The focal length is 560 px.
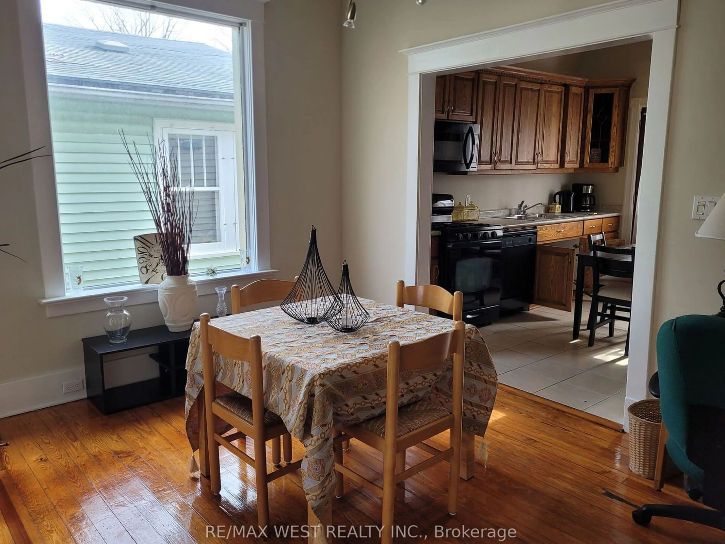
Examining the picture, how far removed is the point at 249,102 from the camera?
3915 mm

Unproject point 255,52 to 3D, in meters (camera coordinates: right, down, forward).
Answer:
(-0.74, -1.51, 3.86)

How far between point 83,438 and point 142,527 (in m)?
0.97

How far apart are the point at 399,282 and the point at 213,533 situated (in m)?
1.41

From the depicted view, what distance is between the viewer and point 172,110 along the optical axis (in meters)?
3.68

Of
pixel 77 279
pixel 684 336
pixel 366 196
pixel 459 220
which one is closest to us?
pixel 684 336

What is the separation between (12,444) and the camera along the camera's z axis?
9.46 ft

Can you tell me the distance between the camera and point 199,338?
239cm

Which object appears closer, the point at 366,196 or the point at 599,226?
the point at 366,196

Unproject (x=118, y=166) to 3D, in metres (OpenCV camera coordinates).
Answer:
(-1.51, -0.66, 3.49)

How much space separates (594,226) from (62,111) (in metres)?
5.21

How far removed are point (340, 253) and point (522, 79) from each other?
255 cm

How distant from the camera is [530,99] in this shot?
5.56 m

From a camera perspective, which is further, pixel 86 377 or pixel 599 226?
pixel 599 226

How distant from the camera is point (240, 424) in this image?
219 cm

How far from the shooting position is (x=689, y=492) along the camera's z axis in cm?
201

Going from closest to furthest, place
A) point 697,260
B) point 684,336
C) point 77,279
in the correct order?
point 684,336 → point 697,260 → point 77,279

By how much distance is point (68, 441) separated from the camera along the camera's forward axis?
2.92 metres

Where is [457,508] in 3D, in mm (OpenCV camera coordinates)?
(389, 974, 2324)

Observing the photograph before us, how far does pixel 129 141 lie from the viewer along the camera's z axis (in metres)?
3.52

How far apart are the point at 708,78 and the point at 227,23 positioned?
2890mm

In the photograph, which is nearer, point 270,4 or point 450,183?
point 270,4

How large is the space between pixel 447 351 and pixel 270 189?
8.03 ft
